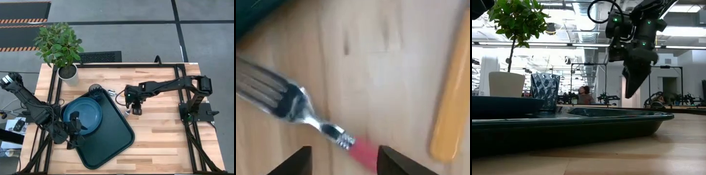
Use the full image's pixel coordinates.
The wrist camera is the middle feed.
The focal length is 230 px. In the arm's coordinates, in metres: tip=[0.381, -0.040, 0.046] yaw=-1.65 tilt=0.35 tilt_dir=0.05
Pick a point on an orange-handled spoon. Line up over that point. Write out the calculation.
Orange-handled spoon: at (457, 79)
Where the gripper would land: (342, 145)
Offset right in the picture ≈ 0.072 m
Offset up in the picture ≈ 0.043 m
Picture right, in the arm's axes = (cos(yaw), sin(yaw)) = (cos(-1.65), sin(-1.65)) = (-0.079, -0.997)
Picture up, in the arm's axes = (-sin(yaw), cos(yaw)) = (0.997, -0.079)
Move = offset right * picture right + offset up * picture up = 0.072 * (-0.079, -0.997) + 0.043 * (0.997, -0.079) = (0.037, -0.075) m
New position = tip + move = (0.381, -0.040) + (0.037, -0.075) = (0.418, -0.115) m
Length of the move = sqrt(0.037^2 + (-0.075)^2) = 0.084 m
Lined up before the move (within 0.02 m)? 0.084 >= 0.02, so no
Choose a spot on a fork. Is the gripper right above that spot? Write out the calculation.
Fork: at (291, 109)
Where the gripper would land: (342, 145)
Offset right in the picture ≈ -0.033 m
Offset up in the picture ≈ 0.023 m
Picture right, in the arm's axes = (cos(yaw), sin(yaw)) = (cos(-1.65), sin(-1.65)) = (-0.079, -0.997)
Picture up, in the arm's axes = (-sin(yaw), cos(yaw)) = (0.997, -0.079)
Move = offset right * picture right + offset up * picture up = -0.033 * (-0.079, -0.997) + 0.023 * (0.997, -0.079) = (0.026, 0.031) m
New position = tip + move = (0.381, -0.040) + (0.026, 0.031) = (0.407, -0.009) m
Length of the move = sqrt(0.026^2 + 0.031^2) = 0.040 m
Lined up (within 0.02 m)? 0.040 >= 0.02, so no
